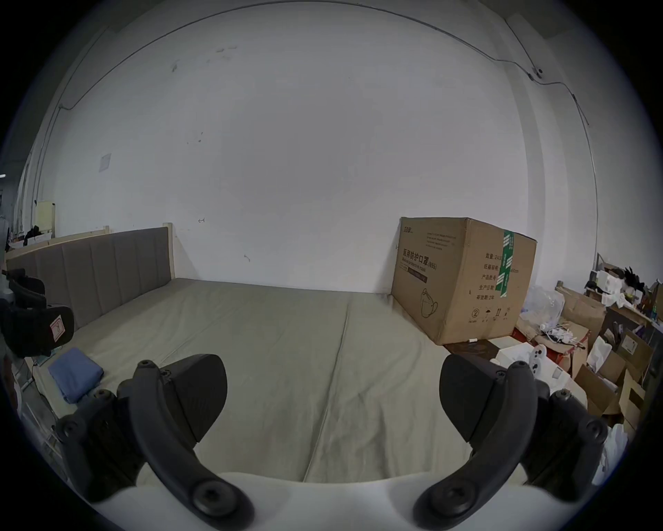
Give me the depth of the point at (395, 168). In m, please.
1.076 meters.
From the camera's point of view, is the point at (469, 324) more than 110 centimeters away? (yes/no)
No.
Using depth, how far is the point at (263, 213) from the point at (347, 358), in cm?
Roughly 91.0 centimeters.
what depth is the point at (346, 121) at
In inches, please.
I'd say 38.9 inches.
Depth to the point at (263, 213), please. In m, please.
Roughly 1.086 meters.
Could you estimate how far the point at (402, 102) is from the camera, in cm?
Looks like 95.9 centimeters.
